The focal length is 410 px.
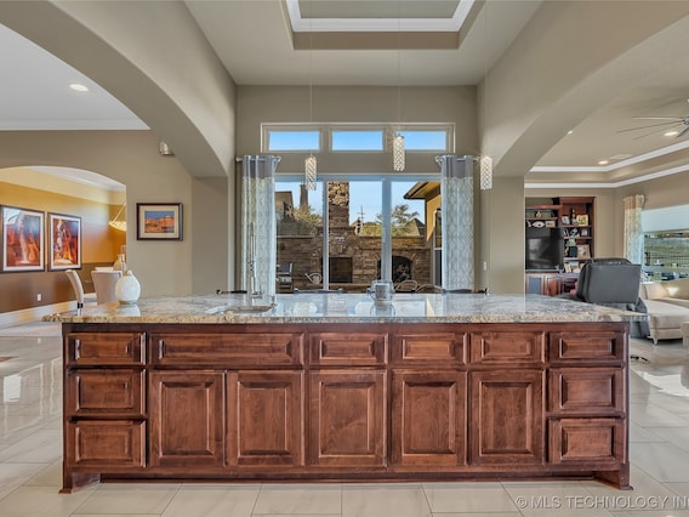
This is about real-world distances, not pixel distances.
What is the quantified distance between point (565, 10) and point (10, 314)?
31.1 feet

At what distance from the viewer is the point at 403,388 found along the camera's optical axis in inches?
90.0

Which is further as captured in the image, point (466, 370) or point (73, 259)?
point (73, 259)

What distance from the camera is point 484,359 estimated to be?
2.28 m

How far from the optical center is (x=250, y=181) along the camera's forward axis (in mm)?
5480

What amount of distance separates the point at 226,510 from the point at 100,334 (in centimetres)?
114

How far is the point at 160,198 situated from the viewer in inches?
226

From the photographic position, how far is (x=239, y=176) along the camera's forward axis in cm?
566

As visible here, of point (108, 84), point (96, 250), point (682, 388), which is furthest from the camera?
point (96, 250)

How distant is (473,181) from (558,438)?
393 cm

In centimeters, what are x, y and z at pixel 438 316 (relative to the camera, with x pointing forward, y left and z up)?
(227, -52, -32)

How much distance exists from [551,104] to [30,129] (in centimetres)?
665

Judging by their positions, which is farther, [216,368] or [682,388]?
[682,388]

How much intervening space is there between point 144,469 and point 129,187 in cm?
450

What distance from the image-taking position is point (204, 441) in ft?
7.51

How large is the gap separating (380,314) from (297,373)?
555 mm

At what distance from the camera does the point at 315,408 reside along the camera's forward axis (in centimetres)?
229

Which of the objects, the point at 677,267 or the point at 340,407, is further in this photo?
the point at 677,267

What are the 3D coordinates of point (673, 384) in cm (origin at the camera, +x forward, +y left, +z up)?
(413, -331, -126)

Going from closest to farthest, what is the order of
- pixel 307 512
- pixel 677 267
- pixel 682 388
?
pixel 307 512 → pixel 682 388 → pixel 677 267

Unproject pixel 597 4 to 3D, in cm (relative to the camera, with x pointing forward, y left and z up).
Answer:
(303, -186, 187)

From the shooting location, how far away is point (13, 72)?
4.50 metres

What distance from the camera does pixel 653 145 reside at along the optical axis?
7349mm
